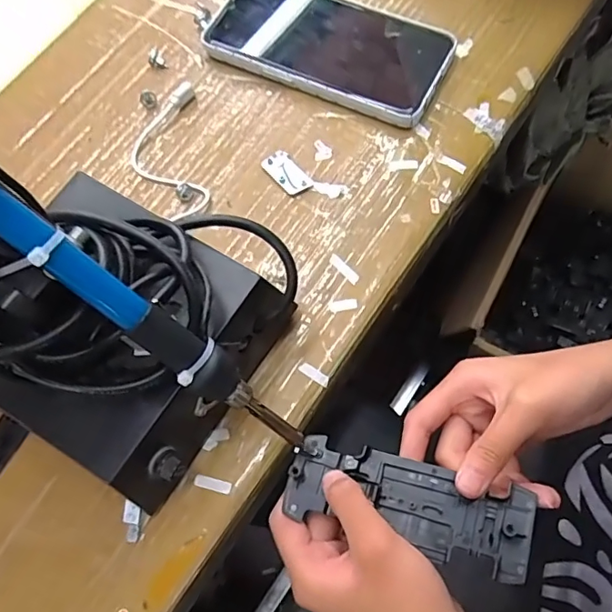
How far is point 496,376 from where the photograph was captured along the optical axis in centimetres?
26.4

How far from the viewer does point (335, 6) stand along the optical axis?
0.387 meters

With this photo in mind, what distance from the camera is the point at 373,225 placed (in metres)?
0.328

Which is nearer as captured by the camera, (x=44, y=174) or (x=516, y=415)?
(x=516, y=415)

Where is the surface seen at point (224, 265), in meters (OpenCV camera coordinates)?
(-0.041, -0.019, 0.273)

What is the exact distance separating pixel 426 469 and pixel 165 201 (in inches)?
9.21

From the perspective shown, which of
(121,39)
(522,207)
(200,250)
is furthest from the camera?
(522,207)

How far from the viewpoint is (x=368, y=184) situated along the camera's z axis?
13.40 inches

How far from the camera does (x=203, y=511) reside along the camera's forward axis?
10.78 inches

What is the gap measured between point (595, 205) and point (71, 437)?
0.927 metres

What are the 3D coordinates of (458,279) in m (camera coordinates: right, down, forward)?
(0.255, -0.041, 0.838)

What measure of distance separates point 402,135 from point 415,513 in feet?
0.795

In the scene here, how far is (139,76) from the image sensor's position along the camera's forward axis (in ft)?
1.302

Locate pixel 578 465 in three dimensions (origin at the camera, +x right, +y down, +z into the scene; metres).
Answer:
(0.224, 0.131, 0.392)

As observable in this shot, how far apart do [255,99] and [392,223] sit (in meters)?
0.136

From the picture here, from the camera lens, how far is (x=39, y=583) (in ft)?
0.881

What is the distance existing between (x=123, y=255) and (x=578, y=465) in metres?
0.372

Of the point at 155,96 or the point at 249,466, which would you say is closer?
the point at 249,466

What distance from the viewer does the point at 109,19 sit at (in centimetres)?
42.3

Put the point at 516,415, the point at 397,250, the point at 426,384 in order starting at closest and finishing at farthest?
the point at 516,415
the point at 397,250
the point at 426,384

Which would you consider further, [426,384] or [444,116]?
[426,384]

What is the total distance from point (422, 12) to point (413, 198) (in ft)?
0.521

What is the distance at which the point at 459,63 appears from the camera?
0.369 m
